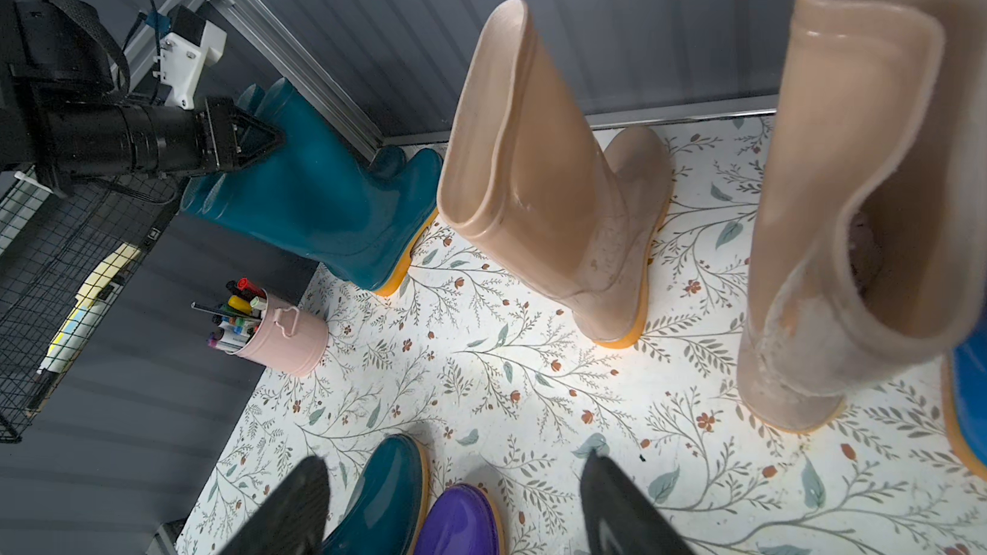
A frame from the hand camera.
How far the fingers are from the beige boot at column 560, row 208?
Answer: That's about 0.192 m.
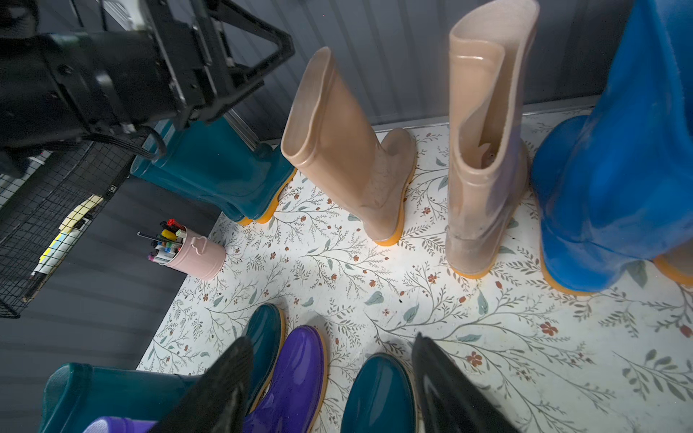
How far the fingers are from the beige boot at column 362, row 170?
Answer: That's about 0.246 m.
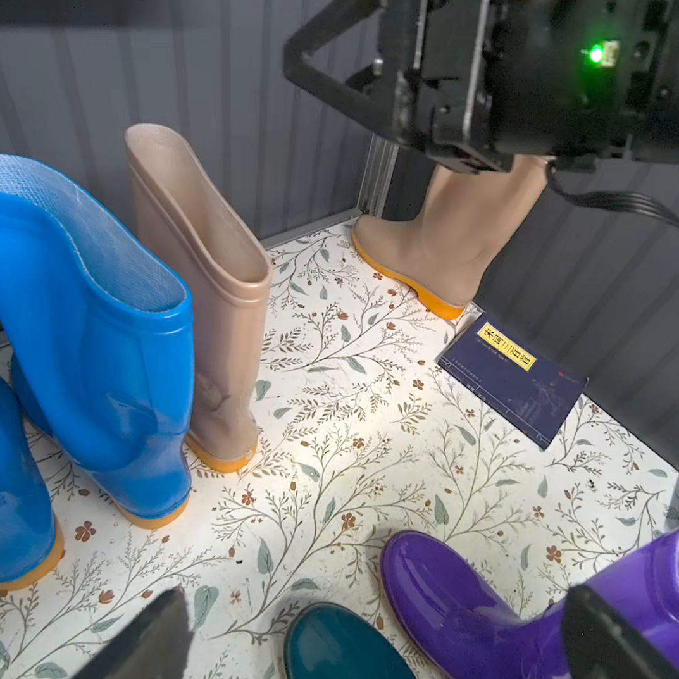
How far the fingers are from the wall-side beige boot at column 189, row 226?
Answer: That's about 0.234 m.
